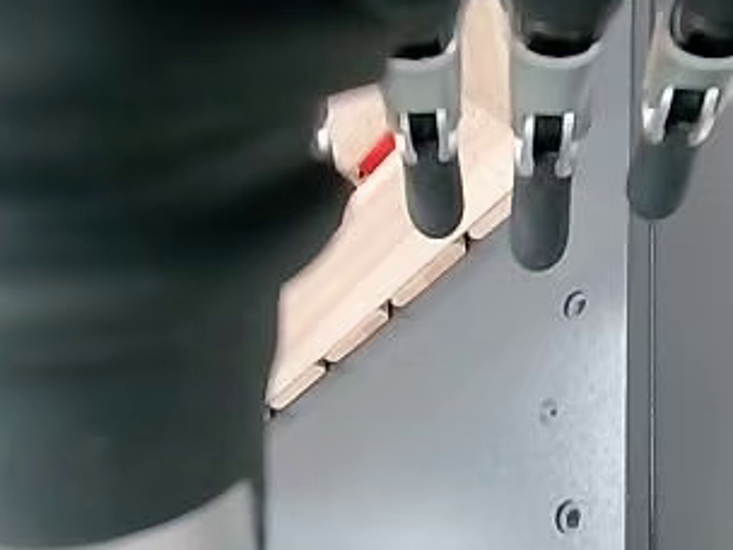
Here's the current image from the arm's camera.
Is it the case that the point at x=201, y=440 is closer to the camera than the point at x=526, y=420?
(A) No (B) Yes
B
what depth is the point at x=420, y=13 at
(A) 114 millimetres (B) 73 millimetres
B
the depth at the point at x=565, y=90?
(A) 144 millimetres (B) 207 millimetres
A
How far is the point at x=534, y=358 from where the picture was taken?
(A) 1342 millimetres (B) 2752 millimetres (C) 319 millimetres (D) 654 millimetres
C
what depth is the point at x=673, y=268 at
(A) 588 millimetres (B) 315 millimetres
B
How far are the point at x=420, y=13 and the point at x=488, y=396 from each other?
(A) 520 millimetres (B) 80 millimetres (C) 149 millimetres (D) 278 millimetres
D
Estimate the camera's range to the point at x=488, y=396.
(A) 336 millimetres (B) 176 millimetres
A
